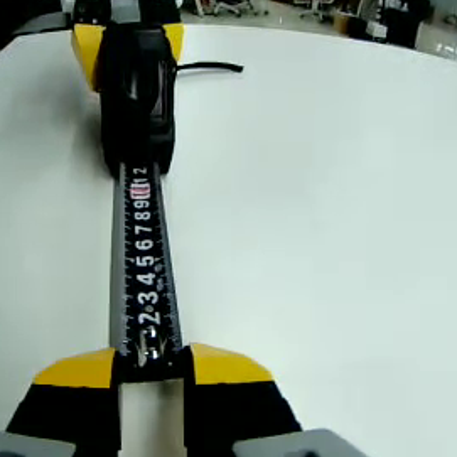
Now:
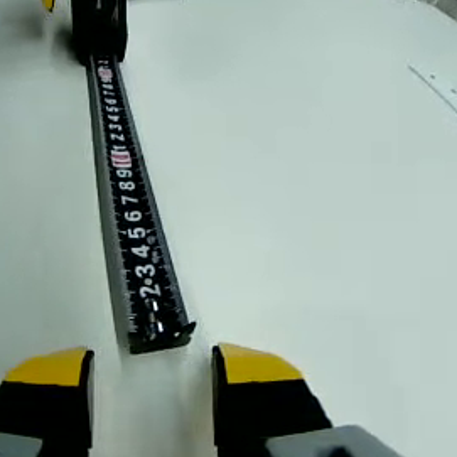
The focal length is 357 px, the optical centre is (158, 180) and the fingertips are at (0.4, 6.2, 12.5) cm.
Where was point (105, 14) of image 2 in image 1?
[143, 106]
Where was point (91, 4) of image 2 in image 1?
[123, 92]
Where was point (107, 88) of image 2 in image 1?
[139, 205]
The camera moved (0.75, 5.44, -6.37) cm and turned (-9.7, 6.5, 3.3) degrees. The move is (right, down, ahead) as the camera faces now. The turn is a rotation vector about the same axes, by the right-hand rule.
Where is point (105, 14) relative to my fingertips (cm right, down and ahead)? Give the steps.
Same point in image 1: (143, 106)
Lens distortion: too large to triangulate
Depth ≈ 25.9 cm
Right of the camera ≈ -4.2 cm
Down from the camera ≈ -13.2 cm
From the fingertips = (right, down, depth) - fingertips = (-4.2, -13.2, 25.9) - (0.4, 6.2, 12.5) = (-4.6, -19.4, 13.4) cm
Is that point where the fingertips would close? no
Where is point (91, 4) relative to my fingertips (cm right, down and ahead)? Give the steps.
Same point in image 1: (123, 92)
Lens distortion: too large to triangulate
Depth ≈ 25.5 cm
Right of the camera ≈ -5.3 cm
Down from the camera ≈ -14.0 cm
From the fingertips = (right, down, depth) - fingertips = (-5.3, -14.0, 25.5) - (0.4, 6.2, 12.5) = (-5.7, -20.2, 13.0) cm
Is that point where the fingertips would close? no
